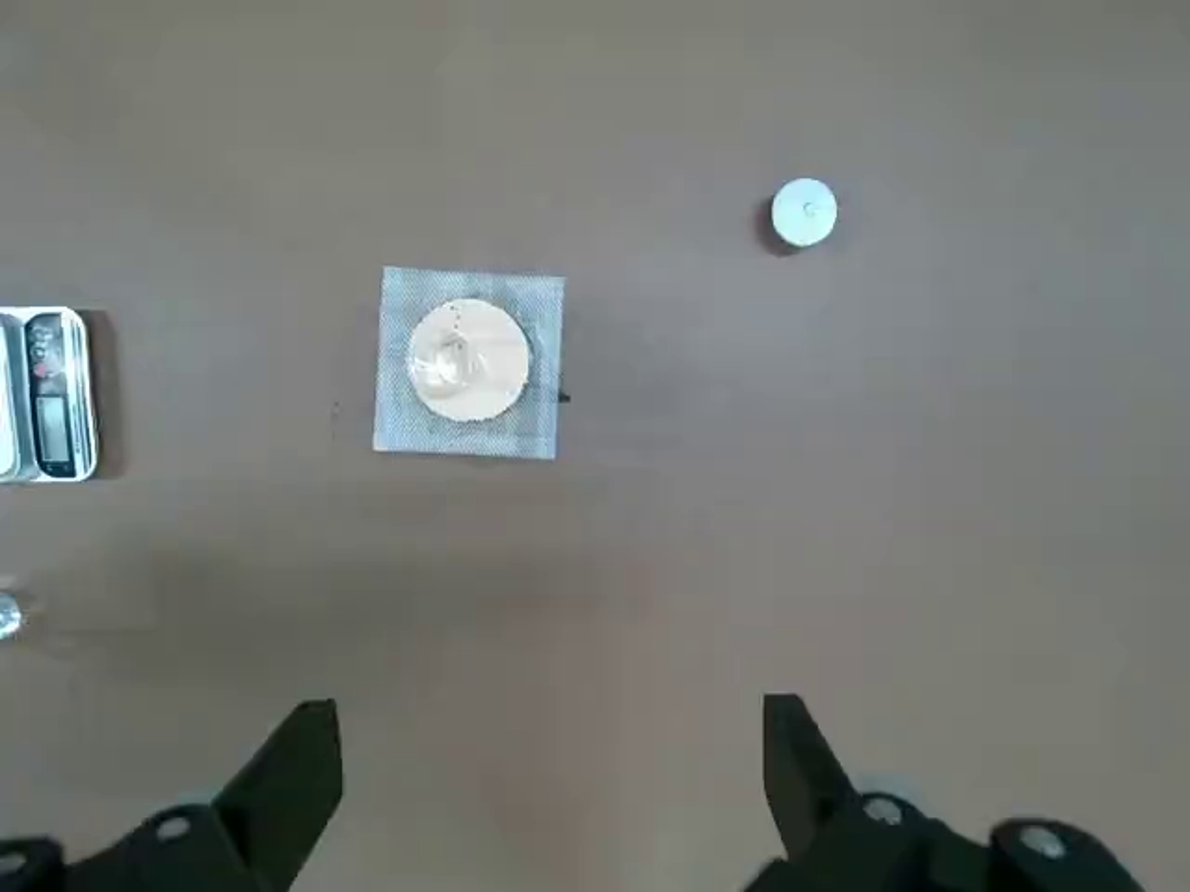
Prompt: If the camera pans right, will the small white round cap at x=802, y=210 drift toward the middle of the frame?
A: no
B: yes
Response: B

Prompt: Suppose you stand behind the camera facing the same way. Which shoulder, left or right, is the small white round cap at x=802, y=210 closer to?
A: left
B: right
Response: B

